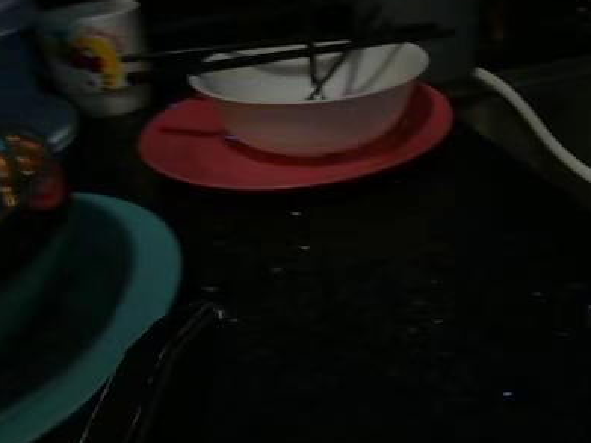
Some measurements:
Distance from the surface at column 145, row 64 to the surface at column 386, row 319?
38 centimetres
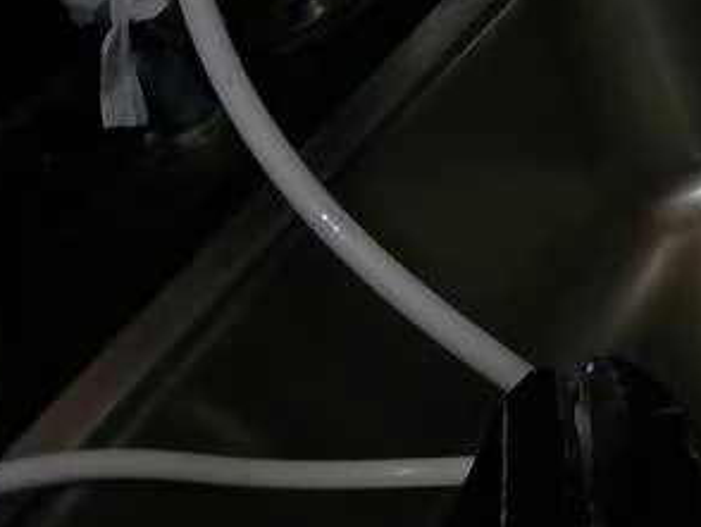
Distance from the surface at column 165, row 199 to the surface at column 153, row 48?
7 centimetres
